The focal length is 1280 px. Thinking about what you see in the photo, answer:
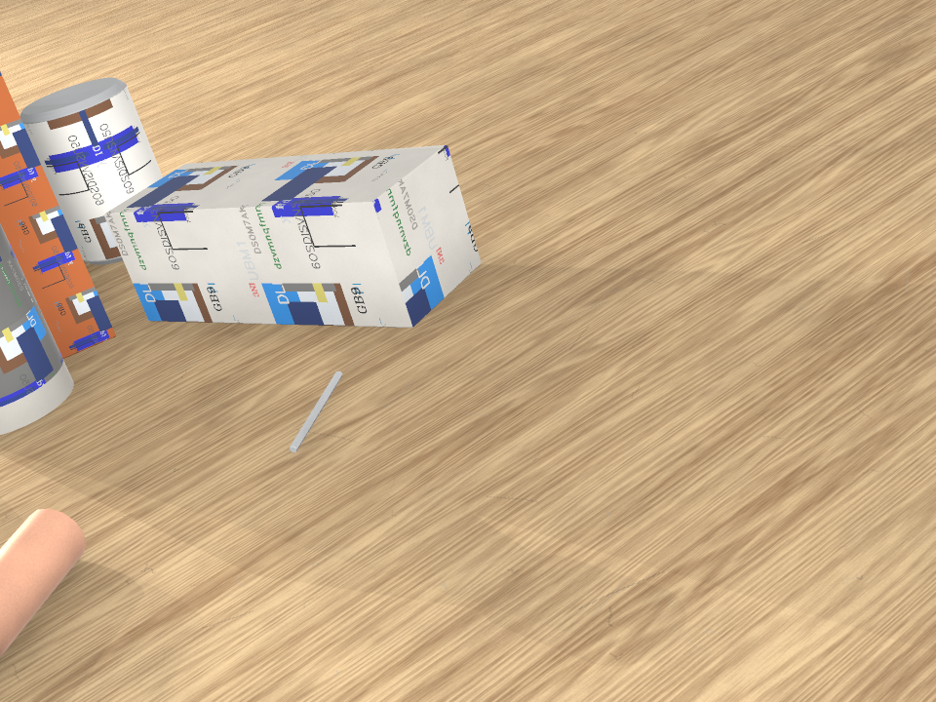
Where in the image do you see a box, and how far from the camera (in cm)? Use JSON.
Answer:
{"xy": [299, 239], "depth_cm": 65.8}

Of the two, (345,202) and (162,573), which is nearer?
(162,573)

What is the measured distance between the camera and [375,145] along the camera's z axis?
0.955 metres

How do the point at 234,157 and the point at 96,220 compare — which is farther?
the point at 234,157

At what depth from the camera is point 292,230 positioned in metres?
0.657

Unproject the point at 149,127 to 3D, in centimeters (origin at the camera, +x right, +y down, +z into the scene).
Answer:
(-30.1, -21.2, 120.9)

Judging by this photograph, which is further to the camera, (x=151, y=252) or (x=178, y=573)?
(x=151, y=252)

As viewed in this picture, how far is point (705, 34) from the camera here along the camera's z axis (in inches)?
38.68

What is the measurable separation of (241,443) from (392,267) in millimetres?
117

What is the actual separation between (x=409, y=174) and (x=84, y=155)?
0.296 m

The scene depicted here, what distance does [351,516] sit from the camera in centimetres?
50.8

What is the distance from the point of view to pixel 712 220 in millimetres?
669

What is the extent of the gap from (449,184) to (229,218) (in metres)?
0.118

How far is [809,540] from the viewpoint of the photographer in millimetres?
420

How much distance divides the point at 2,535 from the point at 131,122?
0.367 metres

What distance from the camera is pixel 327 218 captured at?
0.640 meters

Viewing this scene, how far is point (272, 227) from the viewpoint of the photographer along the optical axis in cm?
66.3

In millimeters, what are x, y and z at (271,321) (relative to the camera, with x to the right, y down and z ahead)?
(-108, -16, 702)
